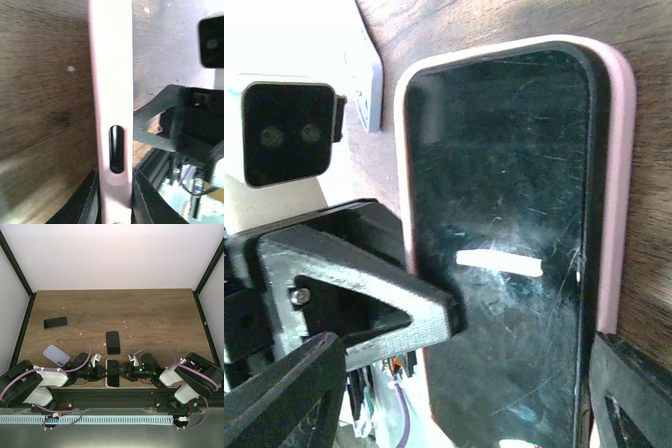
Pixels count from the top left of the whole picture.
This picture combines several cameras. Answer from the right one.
**Where is the phone seen at x=510, y=205 vertically relative to where my hand is pointing, in the wrist camera image? Answer in a sentence.**
Jog 0.035m up.

**From the wrist camera, does the phone seen at x=510, y=205 show up left or right of the gripper? Tell me briefly.**
Right, that's it.

**In this picture, how far from the camera is the phone seen at x=510, y=205? Tell me briefly.**
Somewhere near 0.097m.

